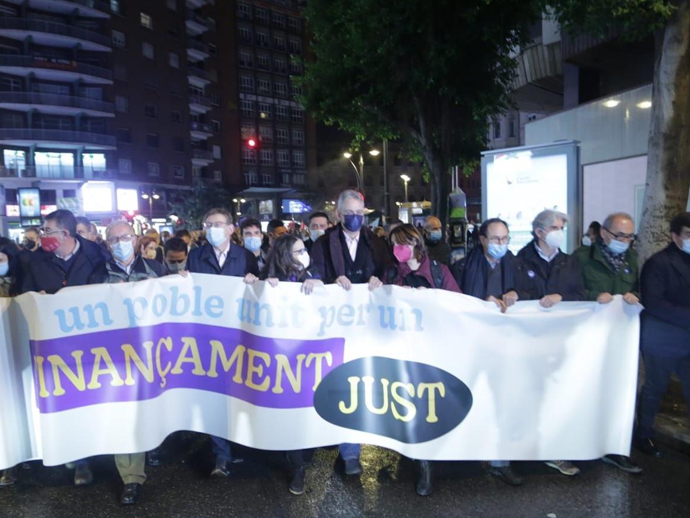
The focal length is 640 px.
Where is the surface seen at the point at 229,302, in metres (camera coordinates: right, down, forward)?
(-0.90, 0.34, 4.82)

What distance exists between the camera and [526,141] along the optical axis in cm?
2435

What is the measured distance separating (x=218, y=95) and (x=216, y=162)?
732cm

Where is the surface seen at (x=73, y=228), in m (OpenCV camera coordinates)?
(-2.37, -0.26, 5.31)

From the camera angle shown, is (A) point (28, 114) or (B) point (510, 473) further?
(A) point (28, 114)

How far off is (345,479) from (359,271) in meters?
1.72

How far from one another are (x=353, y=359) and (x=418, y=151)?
55.5 ft

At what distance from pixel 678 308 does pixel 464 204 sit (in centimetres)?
1532

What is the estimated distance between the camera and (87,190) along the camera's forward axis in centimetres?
4394

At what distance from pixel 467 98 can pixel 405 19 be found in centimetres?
305

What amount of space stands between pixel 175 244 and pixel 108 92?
49.2 meters

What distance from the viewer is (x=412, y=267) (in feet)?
16.9

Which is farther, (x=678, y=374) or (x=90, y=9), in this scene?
(x=90, y=9)

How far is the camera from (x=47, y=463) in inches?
176

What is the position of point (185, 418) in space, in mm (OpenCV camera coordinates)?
(-1250, 1247, 4815)

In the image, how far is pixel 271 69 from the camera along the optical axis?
73.9 meters

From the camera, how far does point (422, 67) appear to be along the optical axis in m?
17.9

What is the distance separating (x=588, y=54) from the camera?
18135 mm

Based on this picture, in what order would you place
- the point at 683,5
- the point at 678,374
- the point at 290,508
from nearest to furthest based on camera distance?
1. the point at 290,508
2. the point at 678,374
3. the point at 683,5

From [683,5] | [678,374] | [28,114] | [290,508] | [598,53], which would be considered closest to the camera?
[290,508]

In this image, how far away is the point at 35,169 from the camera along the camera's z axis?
156 feet

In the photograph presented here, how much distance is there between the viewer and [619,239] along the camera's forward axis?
5.48 metres

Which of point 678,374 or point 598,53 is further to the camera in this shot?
point 598,53
